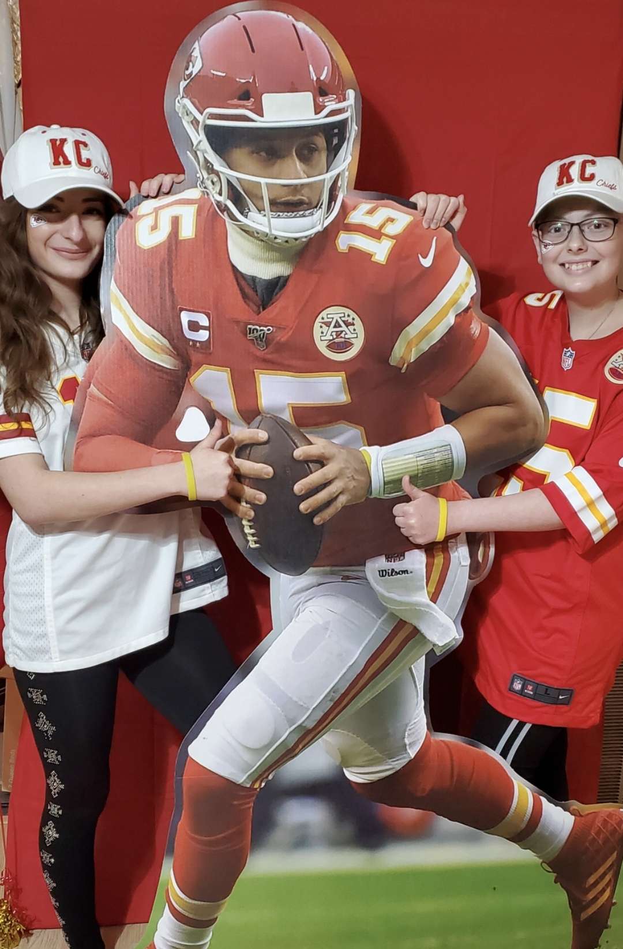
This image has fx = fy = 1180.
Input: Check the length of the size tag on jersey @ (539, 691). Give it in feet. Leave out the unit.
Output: 0.3
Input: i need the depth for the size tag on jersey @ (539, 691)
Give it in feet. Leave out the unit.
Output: 6.2
